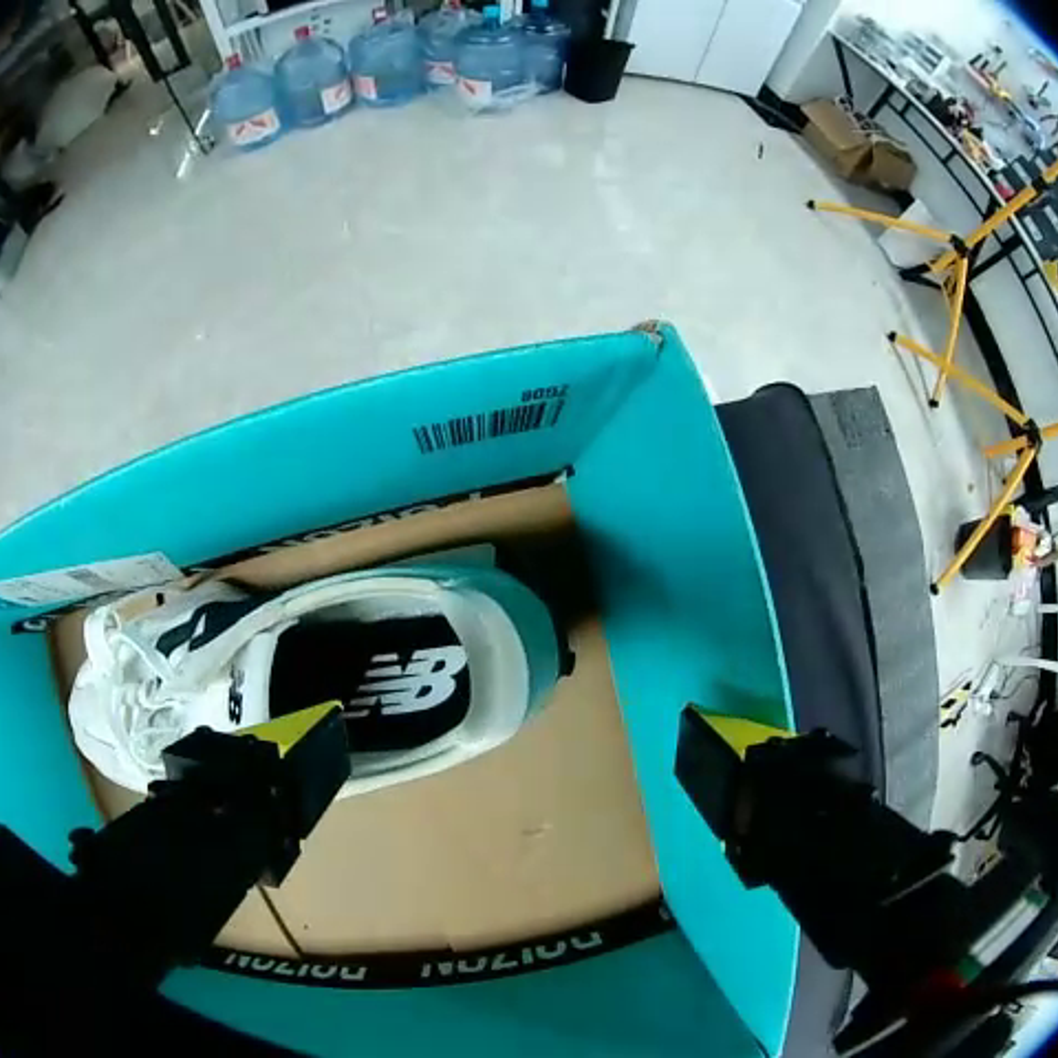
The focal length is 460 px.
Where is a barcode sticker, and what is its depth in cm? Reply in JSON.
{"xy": [530, 417], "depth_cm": 12.9}
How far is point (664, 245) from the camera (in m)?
1.164
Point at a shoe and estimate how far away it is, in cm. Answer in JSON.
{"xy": [435, 660], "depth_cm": 18.7}
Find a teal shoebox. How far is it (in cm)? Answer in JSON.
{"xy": [602, 413], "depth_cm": 13.9}
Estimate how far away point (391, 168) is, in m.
1.141
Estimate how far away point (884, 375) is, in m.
1.175
